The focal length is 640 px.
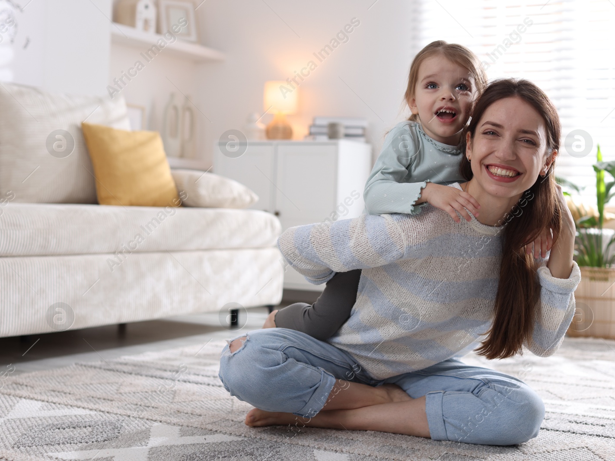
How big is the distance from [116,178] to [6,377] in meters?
1.00

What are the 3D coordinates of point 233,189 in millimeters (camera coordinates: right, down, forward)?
(-301, -169, 2612)

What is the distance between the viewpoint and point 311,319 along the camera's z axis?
1.26 meters

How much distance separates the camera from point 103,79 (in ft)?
11.2

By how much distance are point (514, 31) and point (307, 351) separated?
109 inches

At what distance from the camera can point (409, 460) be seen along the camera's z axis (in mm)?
1086

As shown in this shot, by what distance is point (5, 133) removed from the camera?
7.57 feet

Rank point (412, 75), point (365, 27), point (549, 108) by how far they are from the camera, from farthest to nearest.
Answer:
point (365, 27)
point (412, 75)
point (549, 108)

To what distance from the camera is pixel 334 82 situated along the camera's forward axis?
12.7 feet

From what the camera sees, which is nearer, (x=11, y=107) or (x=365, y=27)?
(x=11, y=107)

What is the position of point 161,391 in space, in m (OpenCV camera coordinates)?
(-0.35, 0.39, 1.56)

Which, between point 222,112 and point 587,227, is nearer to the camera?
point 587,227

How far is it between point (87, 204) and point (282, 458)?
1.74 m

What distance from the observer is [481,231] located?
111 centimetres

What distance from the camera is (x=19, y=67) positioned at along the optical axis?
3027 millimetres

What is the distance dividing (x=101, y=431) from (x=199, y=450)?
23 cm

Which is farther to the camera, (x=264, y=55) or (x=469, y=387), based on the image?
(x=264, y=55)

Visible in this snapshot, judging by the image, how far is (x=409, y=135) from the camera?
1219mm

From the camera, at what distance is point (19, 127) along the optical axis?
91.9 inches

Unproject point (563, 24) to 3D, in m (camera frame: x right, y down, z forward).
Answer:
(1.34, -1.07, 3.31)

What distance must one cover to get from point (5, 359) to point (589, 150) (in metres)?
2.84

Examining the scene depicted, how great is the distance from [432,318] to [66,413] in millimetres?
780

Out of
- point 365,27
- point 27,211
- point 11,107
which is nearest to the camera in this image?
point 27,211
